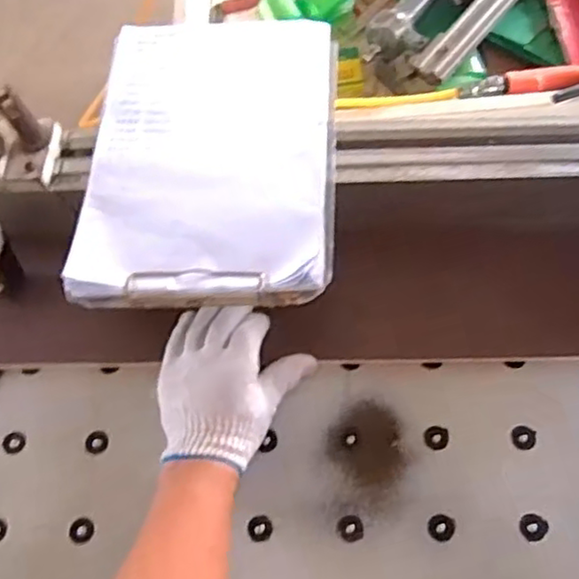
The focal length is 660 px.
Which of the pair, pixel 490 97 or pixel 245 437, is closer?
pixel 245 437

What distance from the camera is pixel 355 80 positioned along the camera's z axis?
850 millimetres

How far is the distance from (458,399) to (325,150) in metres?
0.259

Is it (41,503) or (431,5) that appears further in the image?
(431,5)

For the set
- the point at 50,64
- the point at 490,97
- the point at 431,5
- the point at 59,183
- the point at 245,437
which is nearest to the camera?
the point at 245,437

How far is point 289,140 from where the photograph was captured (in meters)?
0.603

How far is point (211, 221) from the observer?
0.575 meters

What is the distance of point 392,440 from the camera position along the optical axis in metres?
0.591

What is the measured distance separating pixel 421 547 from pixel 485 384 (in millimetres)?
155

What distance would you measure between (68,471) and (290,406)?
205 millimetres

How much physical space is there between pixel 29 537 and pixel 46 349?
6.73 inches

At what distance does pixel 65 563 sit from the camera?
584mm

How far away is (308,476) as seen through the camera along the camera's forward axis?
0.582 metres

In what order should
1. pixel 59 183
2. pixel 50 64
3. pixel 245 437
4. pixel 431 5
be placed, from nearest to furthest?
pixel 245 437 → pixel 59 183 → pixel 431 5 → pixel 50 64

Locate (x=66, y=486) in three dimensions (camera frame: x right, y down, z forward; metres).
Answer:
(-0.193, 0.175, 0.611)

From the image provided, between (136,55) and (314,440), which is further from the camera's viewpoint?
(136,55)

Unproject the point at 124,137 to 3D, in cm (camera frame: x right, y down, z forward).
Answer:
(-14.8, -14.0, 62.8)

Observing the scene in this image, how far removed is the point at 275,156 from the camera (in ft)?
1.947

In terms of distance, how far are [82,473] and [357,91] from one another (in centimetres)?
55.4

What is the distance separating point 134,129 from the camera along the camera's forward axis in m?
0.631

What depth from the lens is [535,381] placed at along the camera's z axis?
1.947 ft

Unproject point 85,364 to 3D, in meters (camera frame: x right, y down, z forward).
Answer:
(-0.191, 0.072, 0.657)

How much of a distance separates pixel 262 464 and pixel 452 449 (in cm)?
17.0
